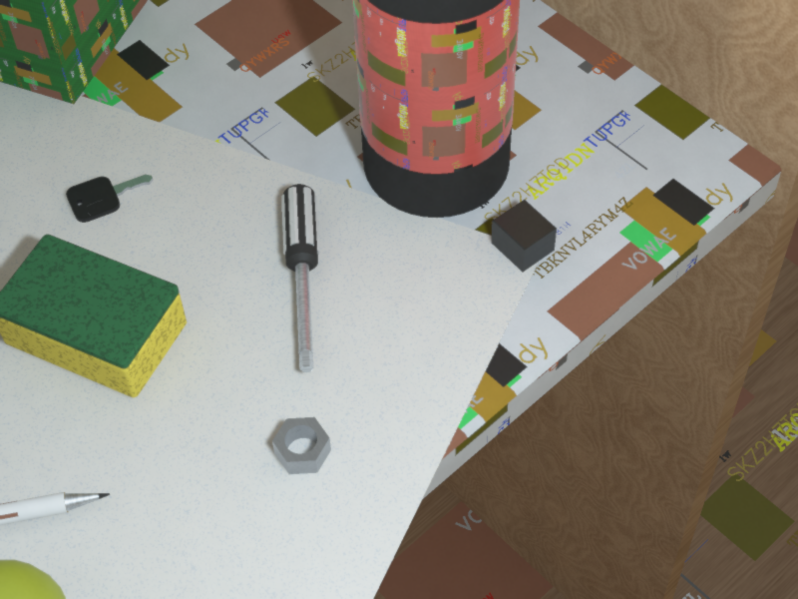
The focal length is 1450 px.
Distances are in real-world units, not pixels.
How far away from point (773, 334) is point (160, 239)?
1.078 meters

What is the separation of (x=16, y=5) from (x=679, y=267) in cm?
41.4

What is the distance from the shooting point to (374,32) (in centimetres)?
74.2

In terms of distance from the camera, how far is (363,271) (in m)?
0.825

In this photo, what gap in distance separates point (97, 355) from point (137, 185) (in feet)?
0.471

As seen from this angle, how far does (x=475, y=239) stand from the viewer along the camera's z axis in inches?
32.91

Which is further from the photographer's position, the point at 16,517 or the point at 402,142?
the point at 402,142

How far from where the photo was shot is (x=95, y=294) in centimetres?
77.5

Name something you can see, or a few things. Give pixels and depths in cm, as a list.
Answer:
- block [523,235]: 80.9 cm
- nut [298,431]: 75.7 cm

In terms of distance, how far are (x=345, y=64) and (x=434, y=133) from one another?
0.509ft

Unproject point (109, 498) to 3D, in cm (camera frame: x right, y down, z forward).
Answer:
(-14.9, 10.2, 74.6)

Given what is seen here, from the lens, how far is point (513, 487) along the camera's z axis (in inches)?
58.41

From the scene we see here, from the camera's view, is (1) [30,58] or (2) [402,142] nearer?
(2) [402,142]

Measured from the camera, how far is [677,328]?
105.9cm

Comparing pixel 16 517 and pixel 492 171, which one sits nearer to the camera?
pixel 16 517

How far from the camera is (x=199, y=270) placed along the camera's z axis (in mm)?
828

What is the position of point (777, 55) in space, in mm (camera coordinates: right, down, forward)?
(211, -136, 808)

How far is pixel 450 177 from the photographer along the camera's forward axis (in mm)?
816
